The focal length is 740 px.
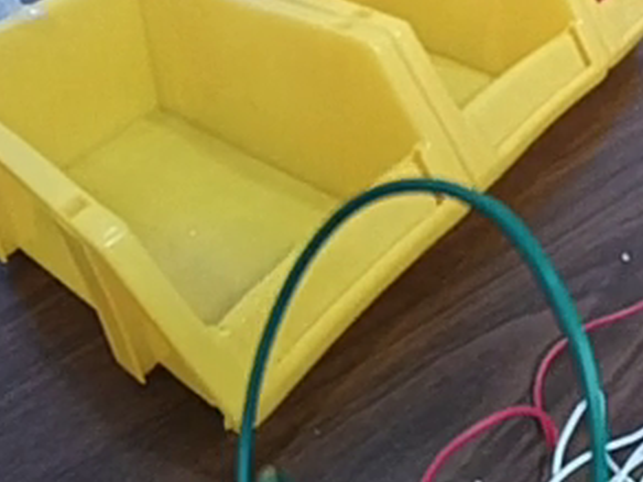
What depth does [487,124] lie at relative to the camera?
27.0 cm

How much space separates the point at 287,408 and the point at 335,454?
0.91 inches

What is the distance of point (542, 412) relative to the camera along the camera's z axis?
22.6 cm

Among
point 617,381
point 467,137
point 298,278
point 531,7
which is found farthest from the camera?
point 531,7

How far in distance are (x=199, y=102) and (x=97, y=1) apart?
63 mm

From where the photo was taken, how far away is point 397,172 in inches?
9.60

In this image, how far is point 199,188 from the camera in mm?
306

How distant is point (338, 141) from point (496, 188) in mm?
76

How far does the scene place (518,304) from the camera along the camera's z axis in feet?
0.85

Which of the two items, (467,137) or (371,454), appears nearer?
(371,454)

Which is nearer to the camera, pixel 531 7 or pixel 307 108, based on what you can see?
pixel 307 108

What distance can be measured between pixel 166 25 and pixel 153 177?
0.212 ft

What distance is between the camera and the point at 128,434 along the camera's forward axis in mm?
229

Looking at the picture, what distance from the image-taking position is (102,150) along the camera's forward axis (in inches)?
12.95

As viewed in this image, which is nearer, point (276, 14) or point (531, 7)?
point (276, 14)

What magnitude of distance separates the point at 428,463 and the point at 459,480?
0.036 ft

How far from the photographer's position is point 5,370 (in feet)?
0.82

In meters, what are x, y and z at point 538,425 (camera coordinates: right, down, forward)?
(0.068, 0.058, 0.223)

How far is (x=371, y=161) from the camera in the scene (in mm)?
265

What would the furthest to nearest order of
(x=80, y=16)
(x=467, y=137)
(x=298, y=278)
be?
(x=80, y=16) → (x=467, y=137) → (x=298, y=278)

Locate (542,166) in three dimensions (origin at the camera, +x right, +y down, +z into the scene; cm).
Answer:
(9.6, -3.4, 31.4)

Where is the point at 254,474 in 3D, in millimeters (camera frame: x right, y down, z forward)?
(-21, 70, 217)

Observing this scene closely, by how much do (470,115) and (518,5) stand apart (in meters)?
0.09
